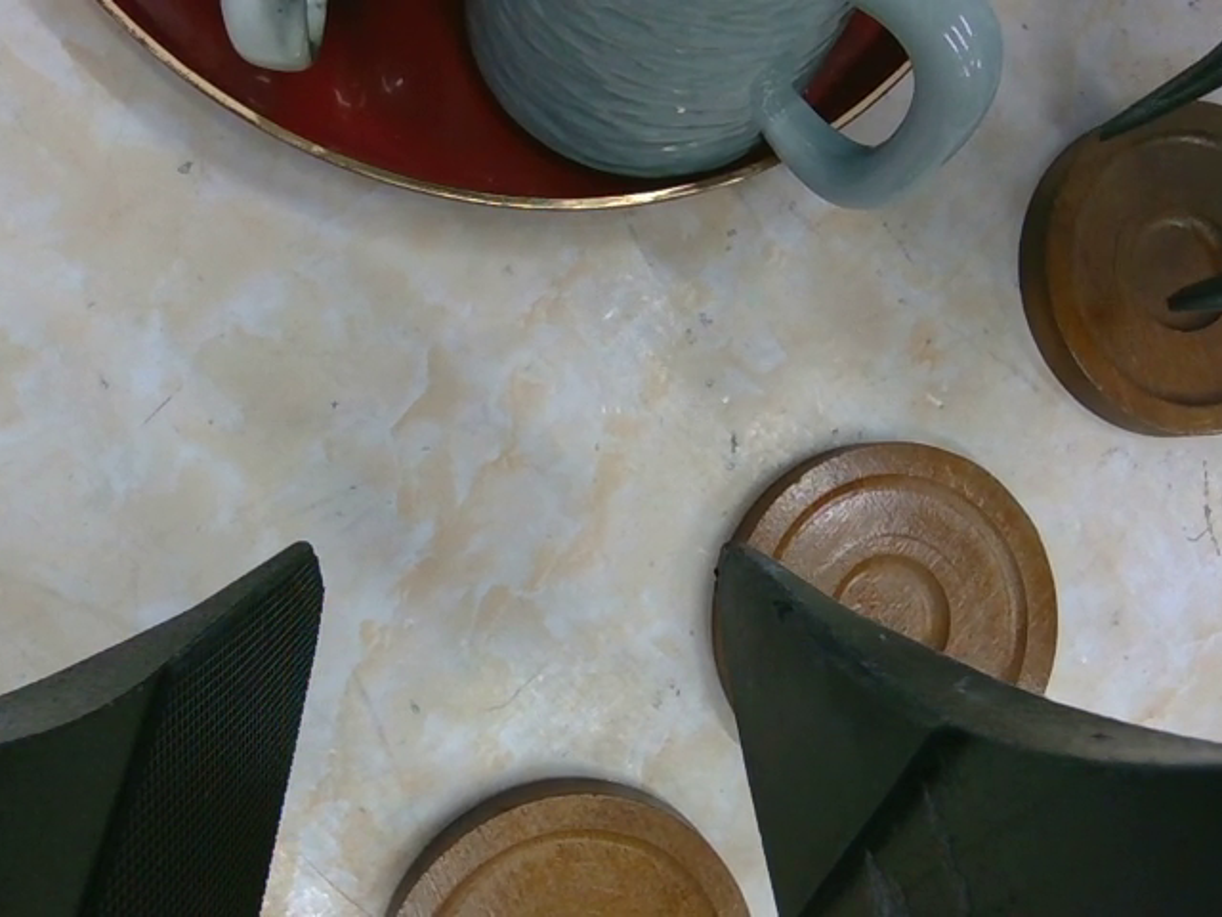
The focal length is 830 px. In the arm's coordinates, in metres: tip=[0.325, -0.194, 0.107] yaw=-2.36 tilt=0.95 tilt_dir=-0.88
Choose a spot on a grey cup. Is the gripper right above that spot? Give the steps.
Grey cup: pixel (652, 79)
Where the gripper would land: (478, 550)
Error right in the image ≈ 0.033 m
Error up in the image ≈ 0.108 m
Image right, in the arm's axes = (cos(yaw), sin(yaw)) = (cos(-2.36), sin(-2.36)) = (-0.710, -0.704)
Image up, in the arm's axes = (-sin(yaw), cos(yaw)) = (0.704, -0.710)
Move = error right * image right + error up * image up = 0.033 * (-0.710, -0.704) + 0.108 * (0.704, -0.710) = (0.053, -0.100) m
Target = tip + move = (0.325, -0.194) + (0.053, -0.100) = (0.378, -0.294) m
Length of the move = sqrt(0.053^2 + (-0.100)^2) = 0.113 m
Lined up (within 0.02 m)? 0.113 >= 0.02, so no
